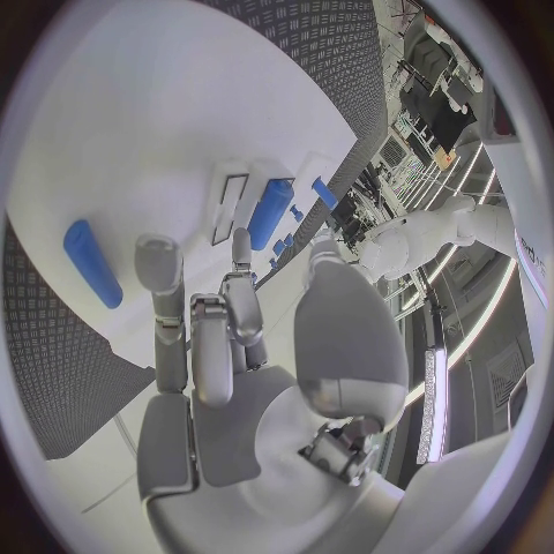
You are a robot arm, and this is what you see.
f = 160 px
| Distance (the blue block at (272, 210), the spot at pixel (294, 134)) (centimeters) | 6.0 |
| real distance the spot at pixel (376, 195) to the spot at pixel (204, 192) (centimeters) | 77.4 |
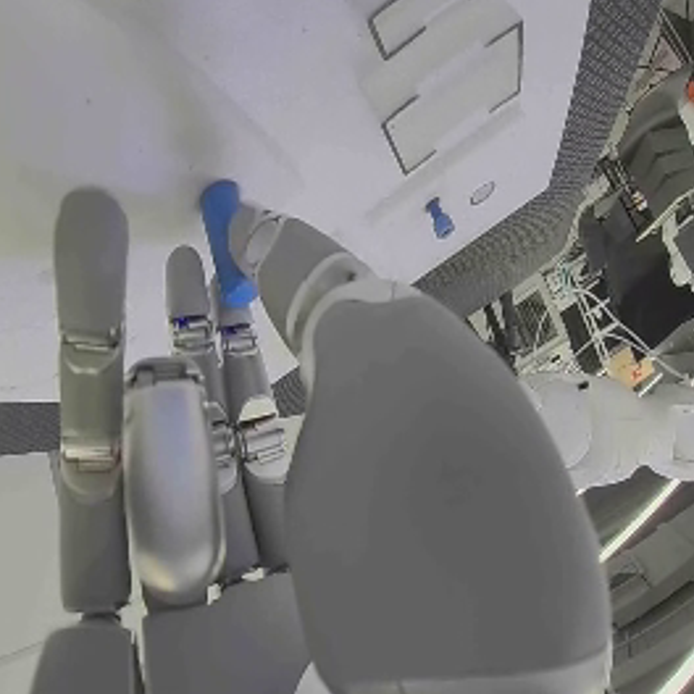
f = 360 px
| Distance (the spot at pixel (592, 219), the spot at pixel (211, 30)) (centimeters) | 198.9 |
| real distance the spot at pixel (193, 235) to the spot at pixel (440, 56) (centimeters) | 12.4 |
